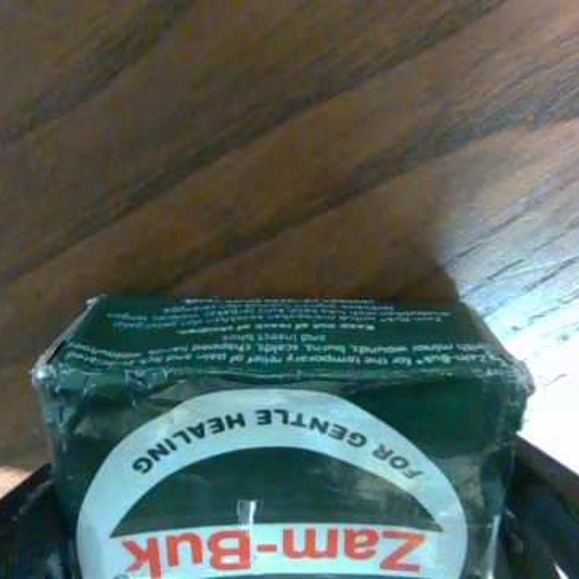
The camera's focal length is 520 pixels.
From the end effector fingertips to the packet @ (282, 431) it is 0.033 metres.
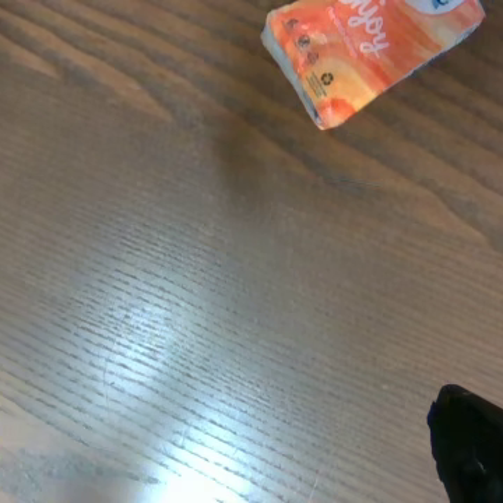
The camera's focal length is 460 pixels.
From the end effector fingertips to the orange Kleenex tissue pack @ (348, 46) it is 0.153 metres.
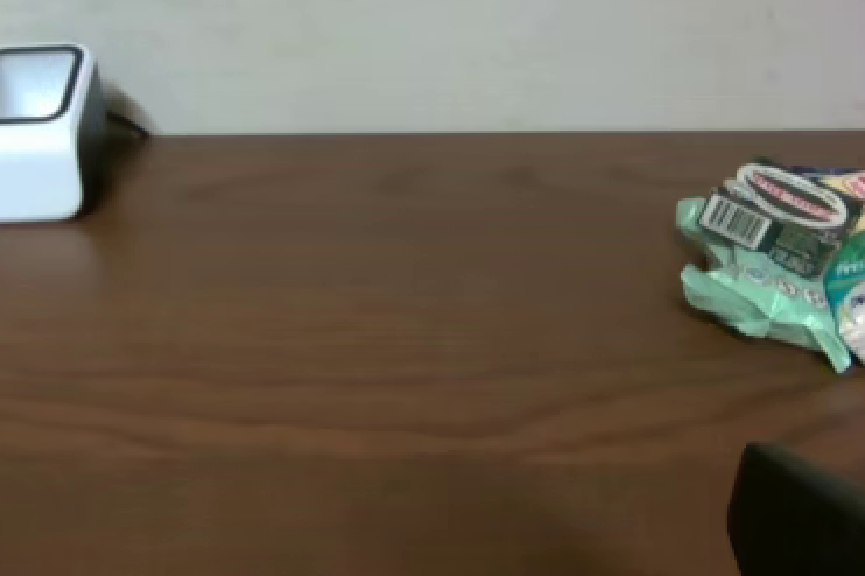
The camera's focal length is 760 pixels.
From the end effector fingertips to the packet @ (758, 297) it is 0.346 metres.
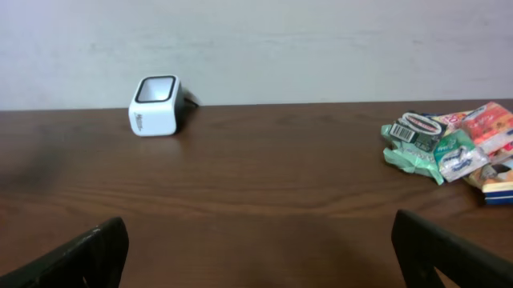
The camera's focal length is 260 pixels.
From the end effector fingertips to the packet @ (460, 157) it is 0.374 metres.
